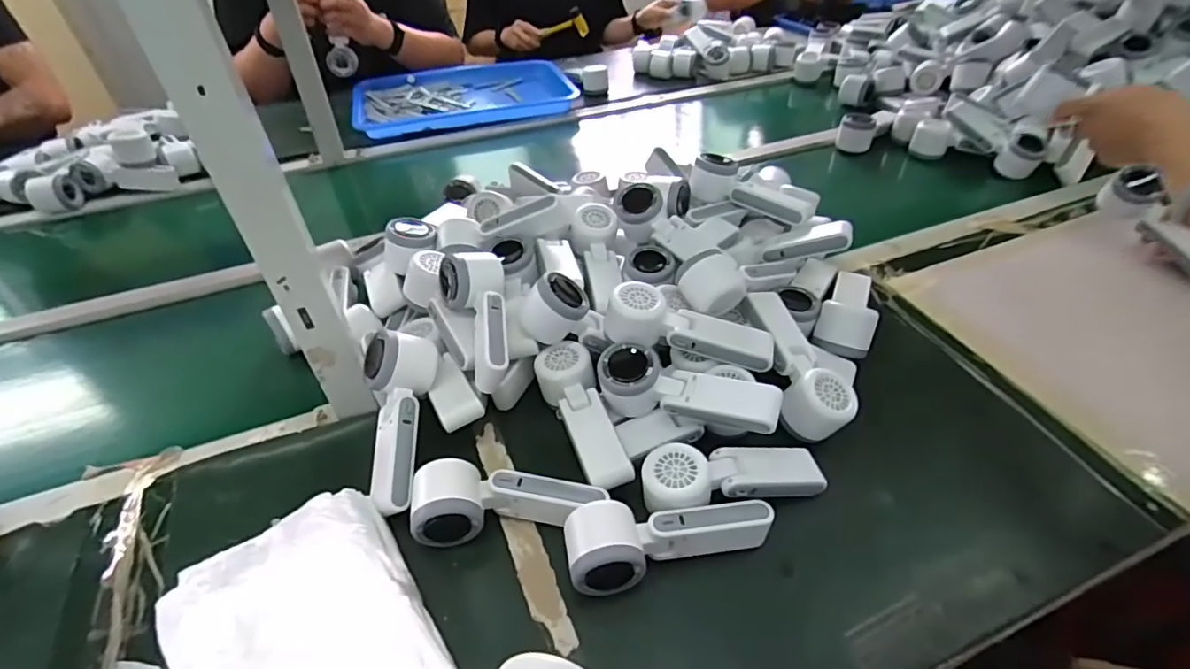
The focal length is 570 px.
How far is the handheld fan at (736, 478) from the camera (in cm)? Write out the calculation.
Edge pixels: (641, 479), (815, 461)
Real size ≈ 15.5 cm
Size in pixels = √((815 − 641)² + (479 − 461)²) = 175 px
Distance = focal length × real size / size in pixels = 570 × 15.5 / 175 = 50.5 cm
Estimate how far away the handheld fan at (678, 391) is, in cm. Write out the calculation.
Edge pixels: (597, 376), (782, 400)
Real size ≈ 17.3 cm
Size in pixels = √((782 − 597)² + (400 − 376)²) = 187 px
Distance = focal length × real size / size in pixels = 570 × 17.3 / 187 = 52.7 cm
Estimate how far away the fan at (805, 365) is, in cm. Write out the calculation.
Edge pixels: (771, 291), (823, 440)
Real size ≈ 15.8 cm
Size in pixels = √((823 − 771)² + (440 − 291)²) = 158 px
Distance = focal length × real size / size in pixels = 570 × 15.8 / 158 = 57.0 cm
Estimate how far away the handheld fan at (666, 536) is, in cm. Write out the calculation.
Edge pixels: (564, 540), (765, 540)
Real size ≈ 16.4 cm
Size in pixels = 765 − 564 = 201 px
Distance = focal length × real size / size in pixels = 570 × 16.4 / 201 = 46.5 cm
